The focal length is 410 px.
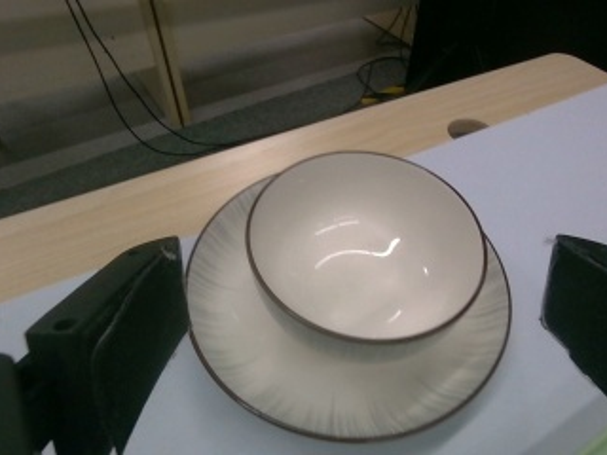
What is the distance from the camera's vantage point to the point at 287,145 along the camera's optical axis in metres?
0.390

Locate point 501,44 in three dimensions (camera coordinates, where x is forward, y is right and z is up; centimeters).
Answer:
(101.3, 50.2, 46.3)

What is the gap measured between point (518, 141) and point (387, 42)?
65.80 inches

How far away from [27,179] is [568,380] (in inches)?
59.90

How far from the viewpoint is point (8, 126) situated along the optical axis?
1488 mm

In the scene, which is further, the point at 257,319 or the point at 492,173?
the point at 492,173

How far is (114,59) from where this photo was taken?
120.3 cm

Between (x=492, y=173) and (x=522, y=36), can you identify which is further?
(x=522, y=36)

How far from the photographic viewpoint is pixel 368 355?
6.72 inches

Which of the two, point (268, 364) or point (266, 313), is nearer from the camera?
point (268, 364)

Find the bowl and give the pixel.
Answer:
(367, 236)

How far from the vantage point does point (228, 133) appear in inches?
56.86

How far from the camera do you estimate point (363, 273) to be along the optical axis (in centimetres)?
25.3

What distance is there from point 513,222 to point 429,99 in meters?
0.204

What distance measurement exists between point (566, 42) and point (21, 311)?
3.429ft

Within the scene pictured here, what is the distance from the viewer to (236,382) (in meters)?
0.196

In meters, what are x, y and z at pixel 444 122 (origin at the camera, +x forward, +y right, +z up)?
(0.417, 0.146, 0.108)

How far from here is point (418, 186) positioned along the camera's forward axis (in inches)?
8.82
